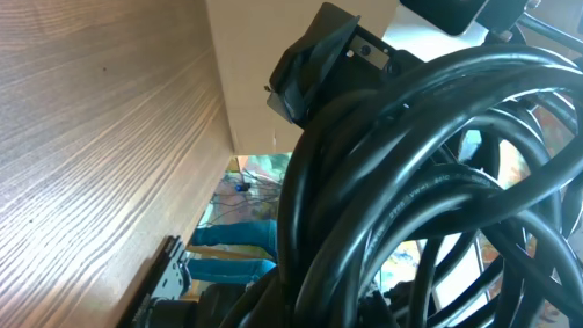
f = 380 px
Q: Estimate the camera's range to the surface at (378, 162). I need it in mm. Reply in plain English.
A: The z-distance from the camera to the surface at (378, 162) is 82 mm.
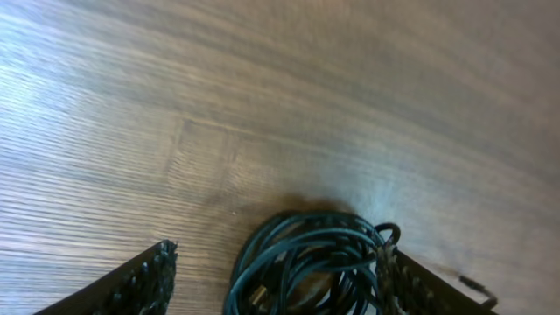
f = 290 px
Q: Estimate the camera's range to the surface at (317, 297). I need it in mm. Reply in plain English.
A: The z-distance from the camera to the surface at (317, 297) is 223 mm.
